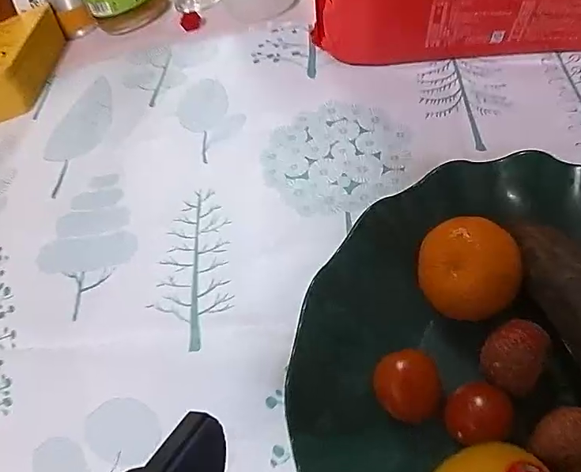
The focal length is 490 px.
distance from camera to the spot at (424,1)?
26.2 cm.
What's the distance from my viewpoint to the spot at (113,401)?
22.7 cm.
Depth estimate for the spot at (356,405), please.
19.3 cm.
